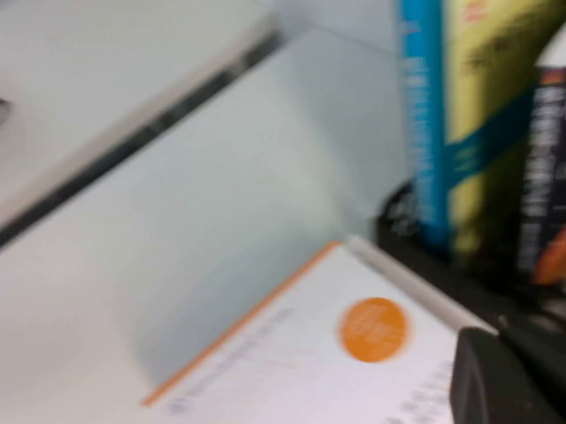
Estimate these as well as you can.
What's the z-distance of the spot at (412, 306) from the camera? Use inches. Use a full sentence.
The spot at (412, 306) is at a depth of 15.2 inches.
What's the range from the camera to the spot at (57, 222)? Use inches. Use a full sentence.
The depth of the spot at (57, 222) is 24.8 inches.
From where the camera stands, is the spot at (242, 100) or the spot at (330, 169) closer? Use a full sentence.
Between the spot at (242, 100) and the spot at (330, 169), the one that comes first in depth is the spot at (330, 169).
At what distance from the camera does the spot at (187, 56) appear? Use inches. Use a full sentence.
The spot at (187, 56) is at a depth of 30.3 inches.
